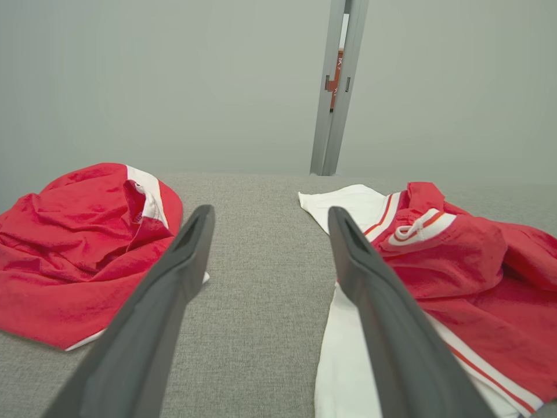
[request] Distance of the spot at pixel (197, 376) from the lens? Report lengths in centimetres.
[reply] 19.3 centimetres
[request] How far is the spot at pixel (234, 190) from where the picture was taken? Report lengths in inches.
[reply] 16.2 inches
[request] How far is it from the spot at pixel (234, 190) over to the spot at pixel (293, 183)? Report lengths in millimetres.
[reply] 97 millimetres
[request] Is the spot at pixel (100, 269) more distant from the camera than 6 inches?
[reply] Yes
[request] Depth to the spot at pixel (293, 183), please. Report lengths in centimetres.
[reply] 44.9 centimetres
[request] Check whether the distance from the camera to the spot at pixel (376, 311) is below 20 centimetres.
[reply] Yes
